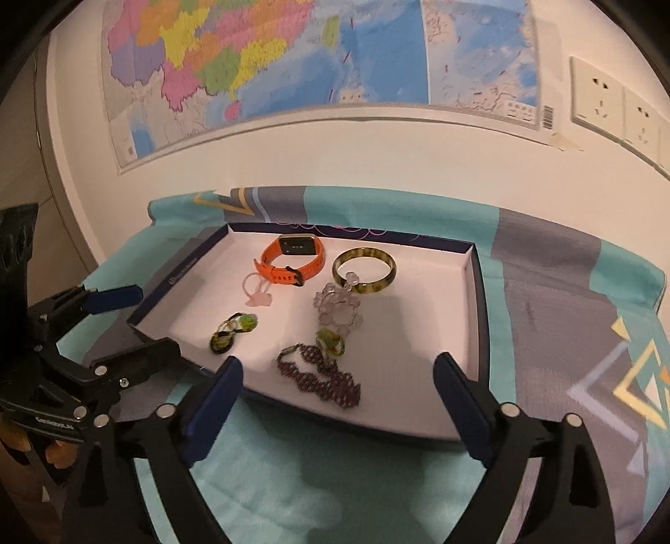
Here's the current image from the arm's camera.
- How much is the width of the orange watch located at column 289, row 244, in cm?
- Looks like 6.9 centimetres.
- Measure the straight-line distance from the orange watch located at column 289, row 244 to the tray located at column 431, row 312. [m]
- 0.164 metres or so.
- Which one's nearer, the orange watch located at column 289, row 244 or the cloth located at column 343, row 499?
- The cloth is nearer.
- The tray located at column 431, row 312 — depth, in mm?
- About 204 millimetres.
